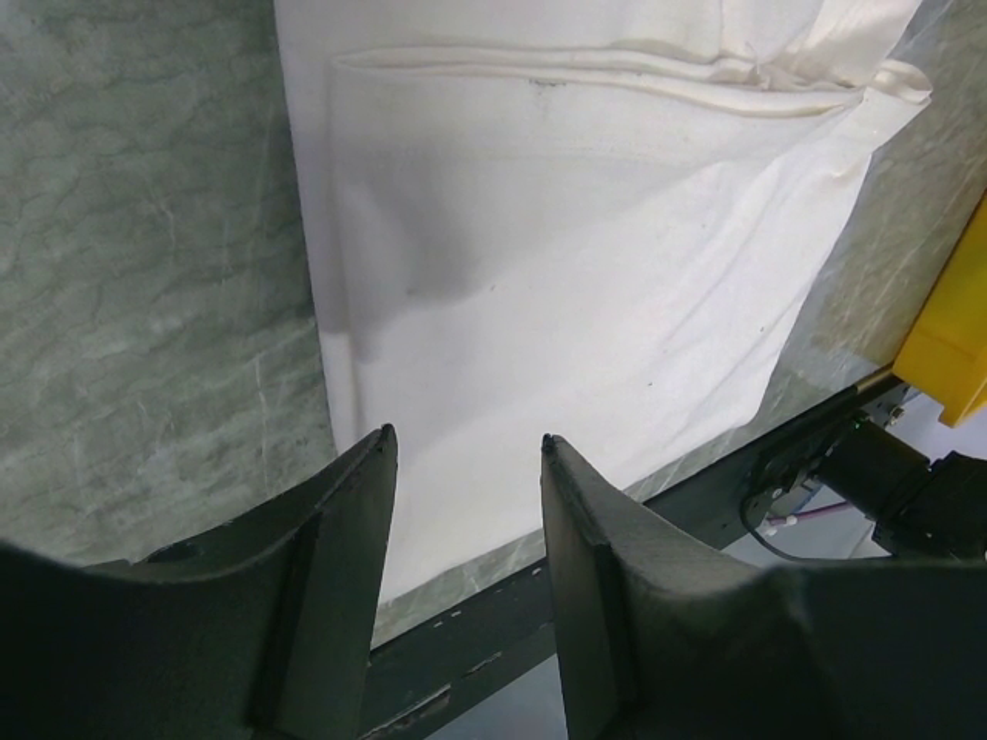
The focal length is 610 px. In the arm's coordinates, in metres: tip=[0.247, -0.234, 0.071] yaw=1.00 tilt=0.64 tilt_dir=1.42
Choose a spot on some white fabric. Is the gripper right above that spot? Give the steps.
White fabric: at (574, 215)
Where the gripper would land: (365, 334)
Error right in the picture: about 0.076 m
Error up in the picture: about 0.025 m
Picture right, in the arm's axes = (cos(yaw), sin(yaw)) = (cos(1.00), sin(1.00)) = (0.540, 0.841)
Picture up, in the arm's axes = (-sin(yaw), cos(yaw)) = (-0.841, 0.540)
Move = error right * picture right + error up * picture up = 0.076 * (0.540, 0.841) + 0.025 * (-0.841, 0.540) = (0.020, 0.077) m
Goal = tip + move = (0.247, -0.234) + (0.020, 0.077) = (0.267, -0.157) m
Distance to move = sqrt(0.020^2 + 0.077^2) = 0.080 m
Lined up (within 0.02 m)? 0.080 >= 0.02, so no
